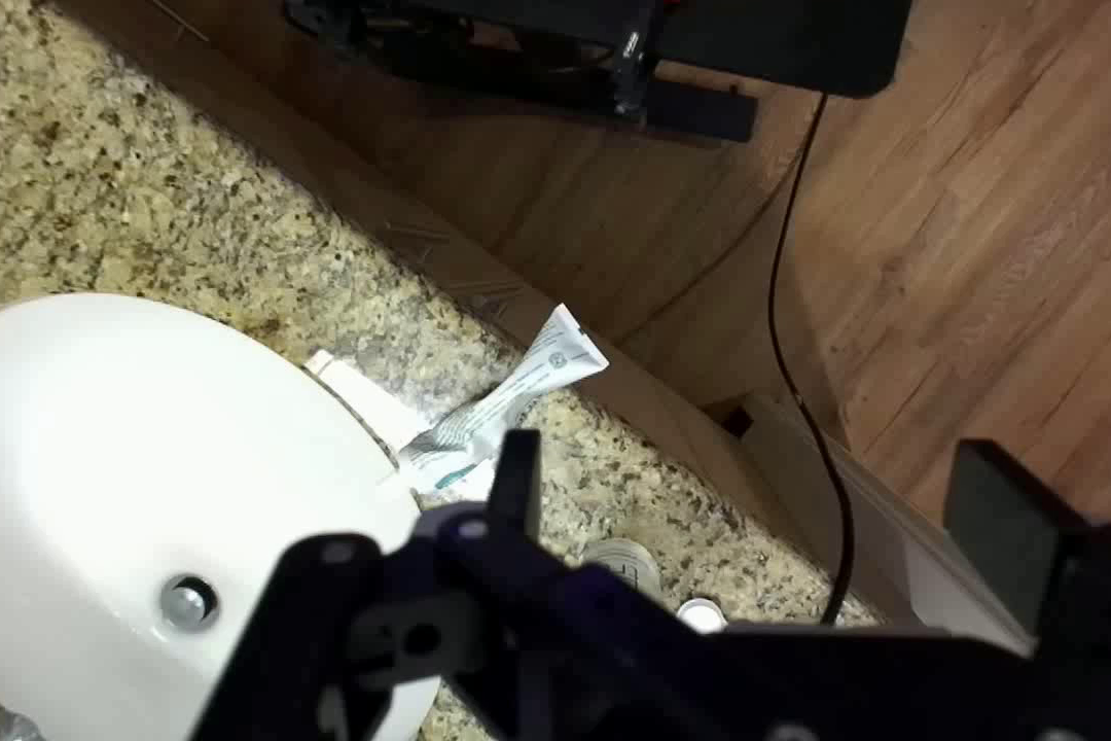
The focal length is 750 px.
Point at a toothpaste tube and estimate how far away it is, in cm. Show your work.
Location: (442, 454)
Opposite edges: (404, 477), (584, 334)
Span in the image = √((584 - 404)² + (477 - 334)²) = 230 px
True span ≈ 14.1 cm
Distance = focal length · true span / span in the image = 750 · 14.1 / 230 = 46.0 cm
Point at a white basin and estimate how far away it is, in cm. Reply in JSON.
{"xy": [164, 454], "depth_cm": 53.2}
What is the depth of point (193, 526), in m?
0.554
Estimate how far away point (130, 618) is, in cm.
60.0
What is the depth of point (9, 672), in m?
0.545
